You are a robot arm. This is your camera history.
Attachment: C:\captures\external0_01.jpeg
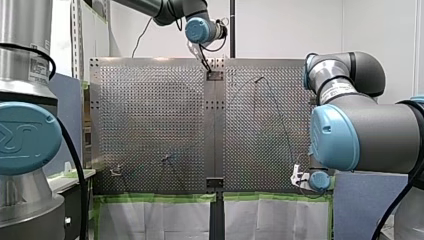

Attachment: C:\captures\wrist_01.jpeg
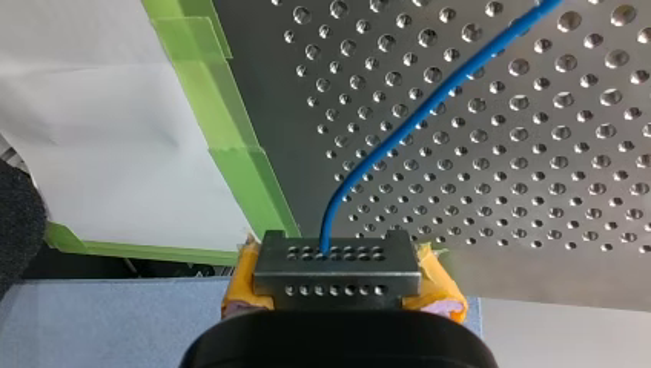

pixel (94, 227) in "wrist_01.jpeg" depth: 48 cm
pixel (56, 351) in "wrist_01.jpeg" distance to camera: 54 cm
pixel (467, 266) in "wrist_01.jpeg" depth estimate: 34 cm
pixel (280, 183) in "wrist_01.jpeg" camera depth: 33 cm
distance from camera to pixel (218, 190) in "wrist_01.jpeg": 36 cm
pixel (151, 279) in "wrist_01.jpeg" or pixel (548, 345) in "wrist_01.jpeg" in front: pixel (548, 345) in "wrist_01.jpeg"
